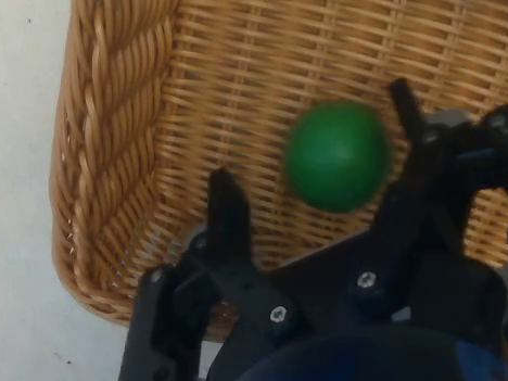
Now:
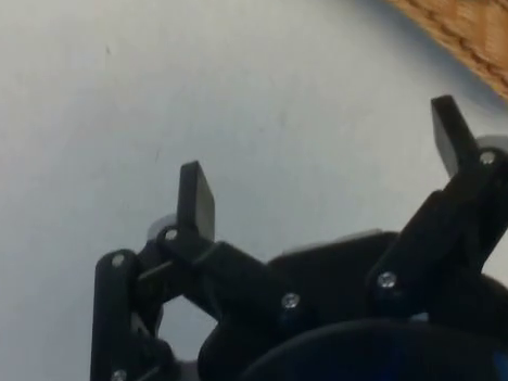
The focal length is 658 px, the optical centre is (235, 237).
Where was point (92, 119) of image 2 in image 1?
out of view
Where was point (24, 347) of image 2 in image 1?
out of view
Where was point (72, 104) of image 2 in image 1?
out of view
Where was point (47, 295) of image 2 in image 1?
out of view
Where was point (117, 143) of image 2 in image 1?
out of view
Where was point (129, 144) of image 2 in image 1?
out of view
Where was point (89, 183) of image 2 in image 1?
out of view
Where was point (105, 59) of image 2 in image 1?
out of view
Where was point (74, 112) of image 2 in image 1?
out of view
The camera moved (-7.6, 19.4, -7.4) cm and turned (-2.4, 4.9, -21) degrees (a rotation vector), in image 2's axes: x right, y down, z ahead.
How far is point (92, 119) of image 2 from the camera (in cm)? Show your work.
Same point in image 1: out of view, so can't triangulate
Estimated depth ≈ 49.3 cm
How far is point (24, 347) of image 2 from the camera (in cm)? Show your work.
Same point in image 1: out of view, so can't triangulate
Estimated depth ≈ 61.6 cm
